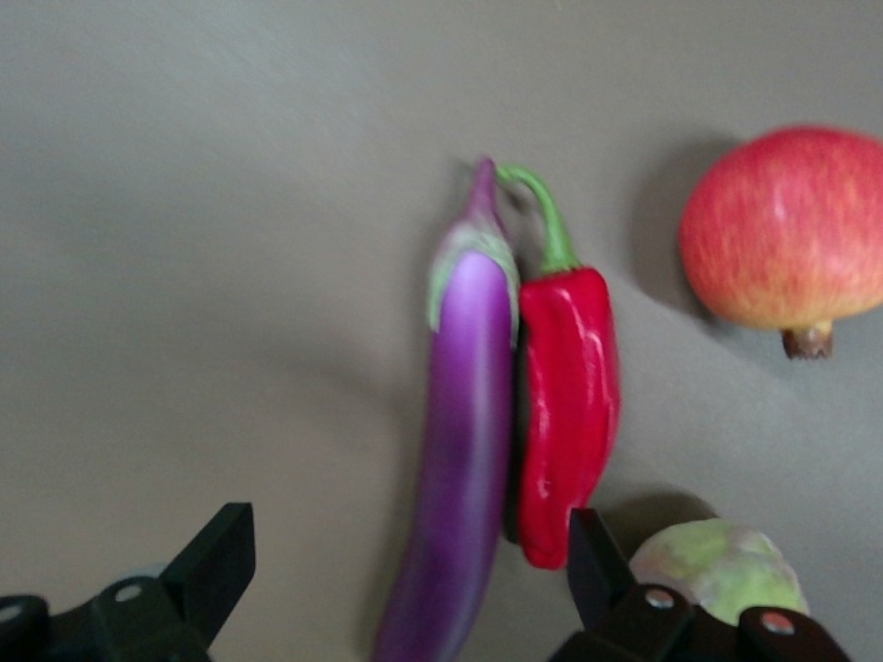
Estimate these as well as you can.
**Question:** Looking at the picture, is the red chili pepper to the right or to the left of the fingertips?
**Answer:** right

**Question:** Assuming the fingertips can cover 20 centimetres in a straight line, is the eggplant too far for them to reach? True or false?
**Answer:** false

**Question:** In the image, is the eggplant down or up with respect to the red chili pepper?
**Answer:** down

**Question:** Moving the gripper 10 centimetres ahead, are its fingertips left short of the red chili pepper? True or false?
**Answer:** false

